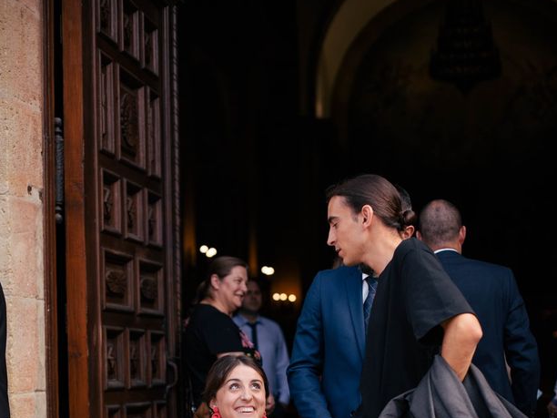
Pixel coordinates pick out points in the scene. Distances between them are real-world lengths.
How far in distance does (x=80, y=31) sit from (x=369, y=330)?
2524 mm

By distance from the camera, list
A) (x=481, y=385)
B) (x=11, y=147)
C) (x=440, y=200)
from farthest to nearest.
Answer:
(x=440, y=200) → (x=11, y=147) → (x=481, y=385)

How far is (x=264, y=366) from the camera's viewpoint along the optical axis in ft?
29.2

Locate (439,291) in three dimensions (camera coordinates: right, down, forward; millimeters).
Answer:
(508, 262, 3359)

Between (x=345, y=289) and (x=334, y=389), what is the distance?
45 cm

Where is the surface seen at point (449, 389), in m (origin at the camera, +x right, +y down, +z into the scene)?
(0.52, 0.55, 3.23)

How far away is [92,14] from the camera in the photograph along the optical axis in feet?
18.1

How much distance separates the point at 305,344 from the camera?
4859 millimetres

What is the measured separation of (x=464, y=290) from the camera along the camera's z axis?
5569 mm

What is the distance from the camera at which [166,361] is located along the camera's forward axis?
6261mm

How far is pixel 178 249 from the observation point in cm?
652

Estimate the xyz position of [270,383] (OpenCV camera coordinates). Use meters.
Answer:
(-0.07, 1.49, 9.06)

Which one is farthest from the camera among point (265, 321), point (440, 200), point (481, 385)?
point (265, 321)

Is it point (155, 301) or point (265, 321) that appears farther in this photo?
point (265, 321)

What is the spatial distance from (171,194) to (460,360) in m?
3.42

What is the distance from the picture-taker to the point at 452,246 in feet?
19.1

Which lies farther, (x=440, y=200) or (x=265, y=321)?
(x=265, y=321)

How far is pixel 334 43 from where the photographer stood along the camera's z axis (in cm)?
2273

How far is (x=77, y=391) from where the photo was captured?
5147 mm

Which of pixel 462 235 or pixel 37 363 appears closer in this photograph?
pixel 37 363

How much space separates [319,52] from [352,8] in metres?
2.43

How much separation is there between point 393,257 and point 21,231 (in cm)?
199

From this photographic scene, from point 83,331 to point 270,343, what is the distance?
421 centimetres
